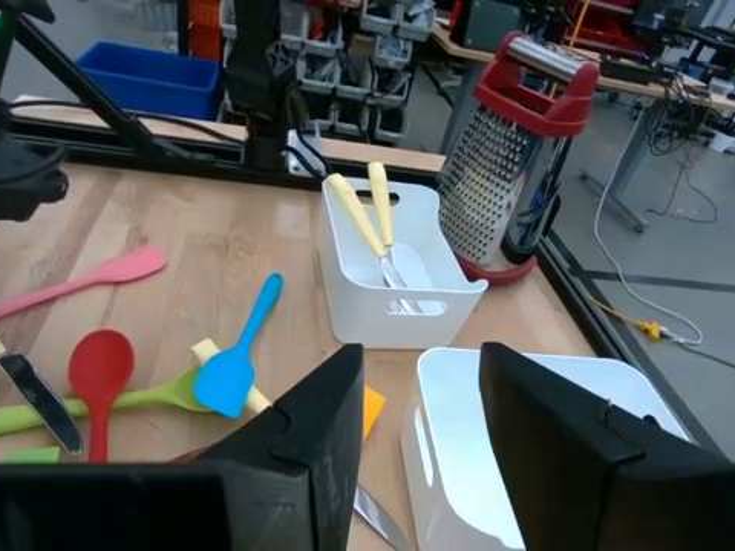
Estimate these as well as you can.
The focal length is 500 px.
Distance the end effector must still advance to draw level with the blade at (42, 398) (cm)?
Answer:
19.6 cm.
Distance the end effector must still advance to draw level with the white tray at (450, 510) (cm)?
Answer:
11.9 cm.
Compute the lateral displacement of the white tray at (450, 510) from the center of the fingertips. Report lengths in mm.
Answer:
34 mm right.
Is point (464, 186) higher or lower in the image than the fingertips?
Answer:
Higher.
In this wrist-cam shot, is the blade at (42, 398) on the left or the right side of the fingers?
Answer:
Left.
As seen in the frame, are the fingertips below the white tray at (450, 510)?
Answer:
No.
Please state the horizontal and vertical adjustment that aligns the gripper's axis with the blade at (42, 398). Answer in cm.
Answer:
24.3 cm left, then 14.4 cm down.
